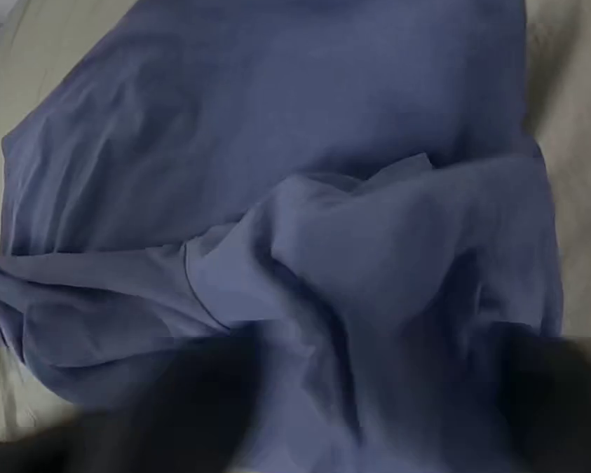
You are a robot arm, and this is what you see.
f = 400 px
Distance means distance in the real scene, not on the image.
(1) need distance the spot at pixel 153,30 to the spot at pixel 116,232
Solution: My estimate is 12.9 centimetres.
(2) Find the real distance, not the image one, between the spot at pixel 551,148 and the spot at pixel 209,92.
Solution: It comes to 18.0 centimetres.
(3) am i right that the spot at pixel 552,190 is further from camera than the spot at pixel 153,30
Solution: Nope.
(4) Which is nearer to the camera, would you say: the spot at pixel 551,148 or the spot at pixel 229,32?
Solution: Closer: the spot at pixel 551,148
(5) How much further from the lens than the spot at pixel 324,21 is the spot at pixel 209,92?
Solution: Looks like 3.6 centimetres.
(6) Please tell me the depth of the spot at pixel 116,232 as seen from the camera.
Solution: 23.1 centimetres from the camera.
